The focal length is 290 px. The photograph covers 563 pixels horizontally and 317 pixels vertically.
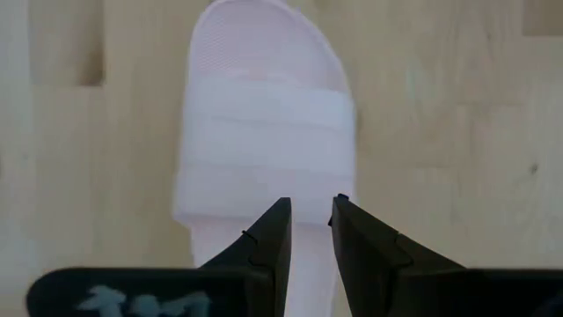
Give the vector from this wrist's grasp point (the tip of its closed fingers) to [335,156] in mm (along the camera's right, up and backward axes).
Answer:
(26, 21, -90)

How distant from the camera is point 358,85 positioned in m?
0.203

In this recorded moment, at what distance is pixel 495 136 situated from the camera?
0.664ft

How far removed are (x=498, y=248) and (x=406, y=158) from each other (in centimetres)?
9.7

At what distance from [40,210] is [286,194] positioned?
0.630 ft

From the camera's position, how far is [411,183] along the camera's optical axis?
207mm

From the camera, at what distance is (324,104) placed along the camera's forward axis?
0.196m

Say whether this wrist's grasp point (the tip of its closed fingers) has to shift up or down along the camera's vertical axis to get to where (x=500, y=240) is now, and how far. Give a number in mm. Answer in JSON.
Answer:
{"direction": "down", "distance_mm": 41}

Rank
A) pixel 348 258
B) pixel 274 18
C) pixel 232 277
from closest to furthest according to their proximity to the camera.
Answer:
pixel 232 277
pixel 348 258
pixel 274 18

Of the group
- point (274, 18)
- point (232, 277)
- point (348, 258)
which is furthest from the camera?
point (274, 18)

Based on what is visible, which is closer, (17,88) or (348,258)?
(348,258)

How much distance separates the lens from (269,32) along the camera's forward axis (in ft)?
0.614

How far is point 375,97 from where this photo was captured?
0.203 metres

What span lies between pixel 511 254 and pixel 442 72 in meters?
0.144

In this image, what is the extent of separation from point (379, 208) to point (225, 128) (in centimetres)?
12.5

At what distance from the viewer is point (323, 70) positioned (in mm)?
195

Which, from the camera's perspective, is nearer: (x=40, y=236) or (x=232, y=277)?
(x=232, y=277)

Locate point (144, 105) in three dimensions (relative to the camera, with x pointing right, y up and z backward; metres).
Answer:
(-0.103, 0.040, -0.208)

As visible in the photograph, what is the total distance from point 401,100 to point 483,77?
60mm

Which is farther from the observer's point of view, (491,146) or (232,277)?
(491,146)

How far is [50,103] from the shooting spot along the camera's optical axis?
0.688ft

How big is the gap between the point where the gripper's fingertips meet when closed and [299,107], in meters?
0.100

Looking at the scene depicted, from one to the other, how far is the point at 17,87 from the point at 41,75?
21 mm

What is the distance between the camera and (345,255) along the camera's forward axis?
0.285ft

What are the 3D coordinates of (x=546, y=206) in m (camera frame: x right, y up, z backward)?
(0.191, -0.034, -0.204)

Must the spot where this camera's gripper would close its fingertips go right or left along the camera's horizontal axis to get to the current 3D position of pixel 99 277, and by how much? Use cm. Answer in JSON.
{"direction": "left", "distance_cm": 3.3}

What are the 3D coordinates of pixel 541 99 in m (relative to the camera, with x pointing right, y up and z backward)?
(0.184, 0.043, -0.200)
